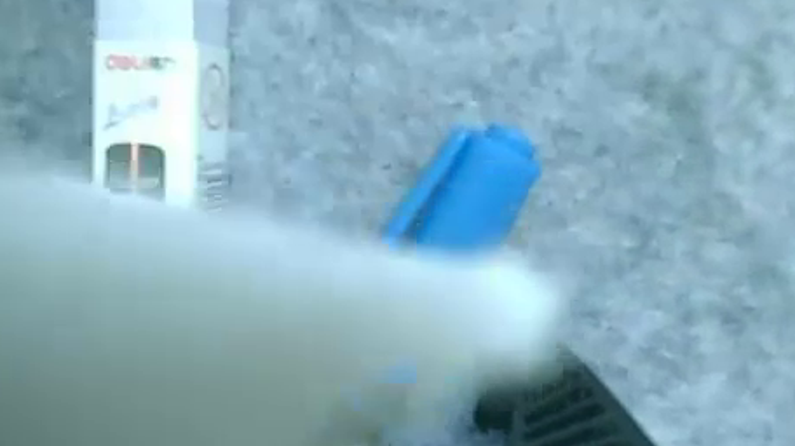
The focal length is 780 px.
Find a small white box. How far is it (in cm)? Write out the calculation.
Location: (163, 94)
Edge pixels: (93, 93), (229, 93)
Apparent size = 229 - 93 = 136 px
Physical size ≈ 2.0 cm
Distance from the camera = focal length × physical size / apparent size = 780 × 2.0 / 136 = 11.5 cm
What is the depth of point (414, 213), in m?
0.120
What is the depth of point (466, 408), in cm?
12.6
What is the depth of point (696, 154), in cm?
10.9
